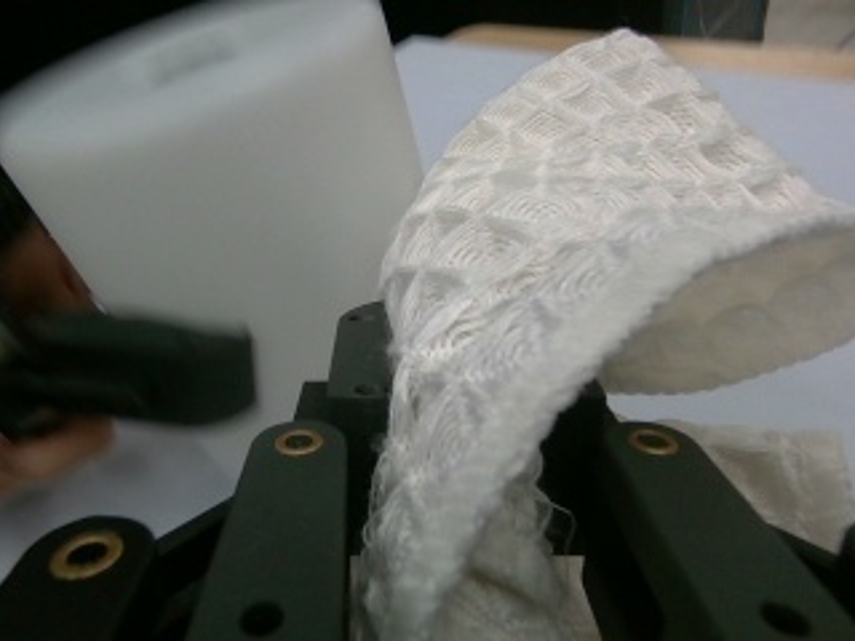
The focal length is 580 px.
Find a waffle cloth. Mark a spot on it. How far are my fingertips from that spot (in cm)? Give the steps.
Where the fingertips would meet: pixel (440, 353), depth ≈ 11.2 cm
Waffle cloth: pixel (621, 252), depth ≈ 7.2 cm
Ahead = object depth − fingertip depth = 7.2 − 11.2 = -4.0 cm
Right of the fingertips ≈ 1.9 cm
Down from the fingertips ≈ -1.5 cm
Straight-line distance = √(ahead² + right² + down²) = √((-4.0)² + 1.9² + (-1.5)²) = 4.7 cm
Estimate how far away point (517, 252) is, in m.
0.08
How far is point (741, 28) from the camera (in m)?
1.66
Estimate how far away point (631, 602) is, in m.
0.07
